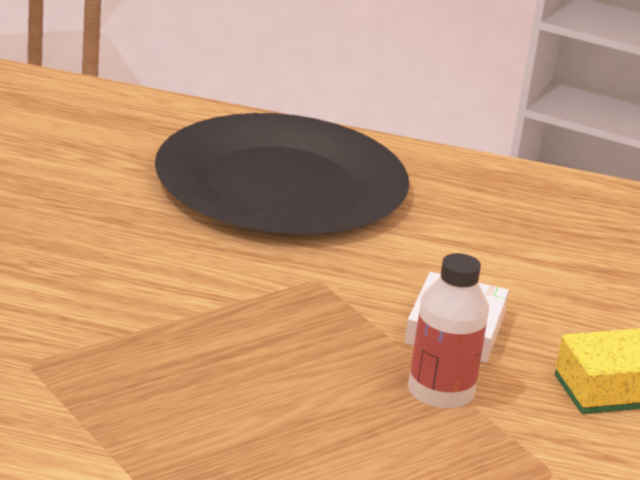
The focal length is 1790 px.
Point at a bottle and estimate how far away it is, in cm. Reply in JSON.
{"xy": [450, 335], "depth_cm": 138.1}
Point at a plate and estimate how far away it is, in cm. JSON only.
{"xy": [282, 173], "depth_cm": 172.2}
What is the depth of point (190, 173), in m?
1.691
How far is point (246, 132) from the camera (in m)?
1.776
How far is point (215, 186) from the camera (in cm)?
168.6
